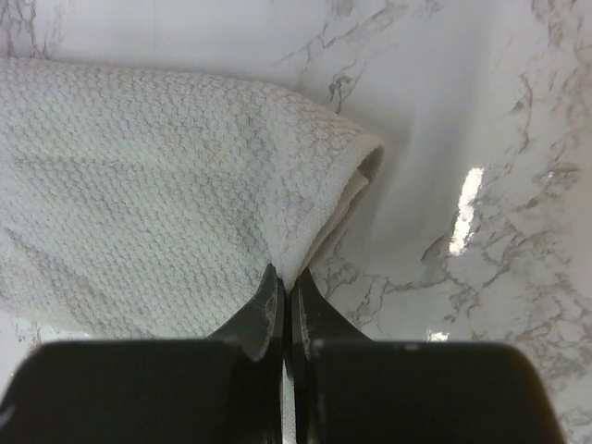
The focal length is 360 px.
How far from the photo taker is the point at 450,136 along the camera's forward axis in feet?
0.417

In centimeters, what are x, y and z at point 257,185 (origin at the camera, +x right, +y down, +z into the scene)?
(-1.5, -1.5, 14.5)

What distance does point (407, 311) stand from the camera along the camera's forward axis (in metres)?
0.147

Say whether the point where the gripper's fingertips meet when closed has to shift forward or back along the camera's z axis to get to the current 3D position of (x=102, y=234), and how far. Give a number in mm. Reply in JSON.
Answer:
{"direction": "forward", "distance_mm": 22}

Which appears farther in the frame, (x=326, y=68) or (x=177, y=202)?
(x=177, y=202)

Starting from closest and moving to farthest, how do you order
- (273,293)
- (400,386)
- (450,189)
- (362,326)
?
(400,386) → (273,293) → (450,189) → (362,326)

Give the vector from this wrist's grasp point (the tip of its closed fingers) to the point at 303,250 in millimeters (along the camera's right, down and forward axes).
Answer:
(5, -11, -18)

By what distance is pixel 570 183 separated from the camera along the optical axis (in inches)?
4.68

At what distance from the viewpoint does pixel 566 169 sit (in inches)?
4.65

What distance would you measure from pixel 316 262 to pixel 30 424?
129 mm

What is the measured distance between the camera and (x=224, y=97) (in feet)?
0.458

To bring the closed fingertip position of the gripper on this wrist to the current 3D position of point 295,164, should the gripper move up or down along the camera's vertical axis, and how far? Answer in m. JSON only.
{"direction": "up", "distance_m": 0.042}

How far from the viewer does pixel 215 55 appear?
0.486ft

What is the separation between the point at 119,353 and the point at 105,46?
6.89 inches

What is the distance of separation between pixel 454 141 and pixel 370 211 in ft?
0.128

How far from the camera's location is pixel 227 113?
5.54 inches

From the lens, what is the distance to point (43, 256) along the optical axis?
182 millimetres

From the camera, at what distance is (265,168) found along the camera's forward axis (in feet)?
0.464

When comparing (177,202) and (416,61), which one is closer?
(416,61)

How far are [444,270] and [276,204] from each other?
0.070m

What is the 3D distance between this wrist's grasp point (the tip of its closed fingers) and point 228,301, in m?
0.034

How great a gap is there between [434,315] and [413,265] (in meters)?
0.023

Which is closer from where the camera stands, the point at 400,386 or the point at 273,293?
the point at 400,386

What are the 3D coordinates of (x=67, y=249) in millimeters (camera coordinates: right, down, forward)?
(-112, 13, 177)

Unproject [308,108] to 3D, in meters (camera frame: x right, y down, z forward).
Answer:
(0.005, -0.041, 0.131)

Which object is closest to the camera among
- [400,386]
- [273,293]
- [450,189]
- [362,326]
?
[400,386]

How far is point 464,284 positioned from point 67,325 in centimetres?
19.5
